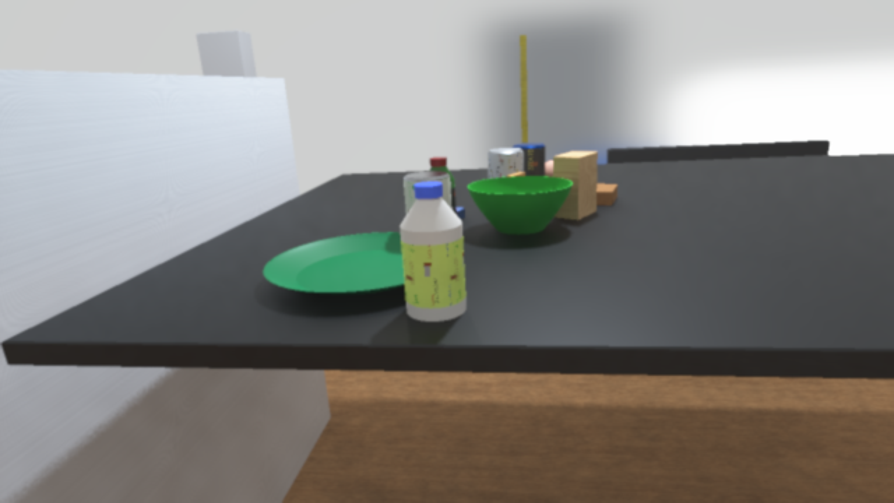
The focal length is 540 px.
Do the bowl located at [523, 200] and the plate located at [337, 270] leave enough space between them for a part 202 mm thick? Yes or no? no
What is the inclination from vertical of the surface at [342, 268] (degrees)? 90
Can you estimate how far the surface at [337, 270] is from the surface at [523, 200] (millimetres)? 303
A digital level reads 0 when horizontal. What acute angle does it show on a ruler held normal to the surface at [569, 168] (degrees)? 0
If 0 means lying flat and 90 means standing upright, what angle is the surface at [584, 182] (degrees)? 90
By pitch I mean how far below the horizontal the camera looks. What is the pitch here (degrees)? 17
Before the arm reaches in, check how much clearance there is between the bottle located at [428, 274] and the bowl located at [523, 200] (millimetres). 247
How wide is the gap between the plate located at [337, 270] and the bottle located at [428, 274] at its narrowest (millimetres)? 8
